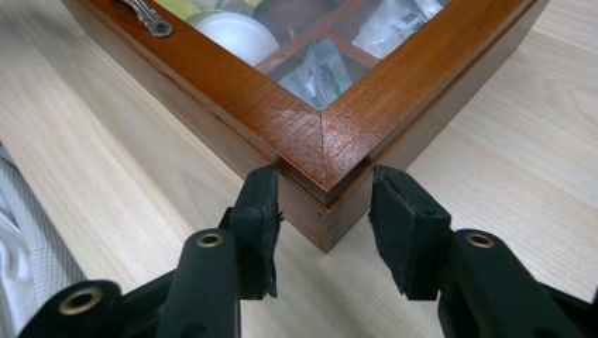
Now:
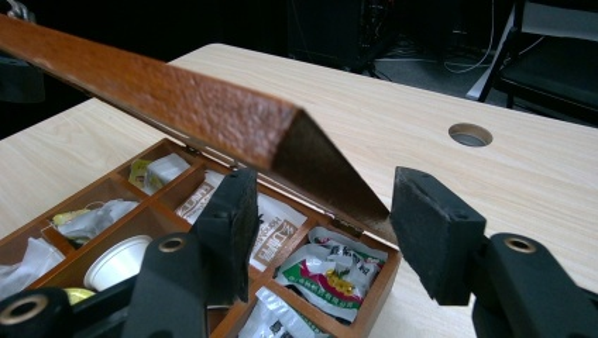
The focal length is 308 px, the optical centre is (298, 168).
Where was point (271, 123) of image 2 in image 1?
moved
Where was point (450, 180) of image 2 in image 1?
out of view
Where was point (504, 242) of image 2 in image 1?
on the gripper
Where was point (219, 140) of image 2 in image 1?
moved
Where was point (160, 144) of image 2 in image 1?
out of view
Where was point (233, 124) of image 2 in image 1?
moved
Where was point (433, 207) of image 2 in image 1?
on the gripper
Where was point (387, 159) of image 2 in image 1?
out of view
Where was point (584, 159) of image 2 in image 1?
out of view
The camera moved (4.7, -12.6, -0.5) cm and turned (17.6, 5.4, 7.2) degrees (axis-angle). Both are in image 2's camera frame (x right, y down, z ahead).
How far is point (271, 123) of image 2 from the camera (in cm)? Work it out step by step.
In image 1: it moved, so can't triangulate
Depth ≈ 4.2 cm
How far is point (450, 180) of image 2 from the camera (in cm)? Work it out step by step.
In image 1: out of view, so can't triangulate
Depth ≈ 32.1 cm
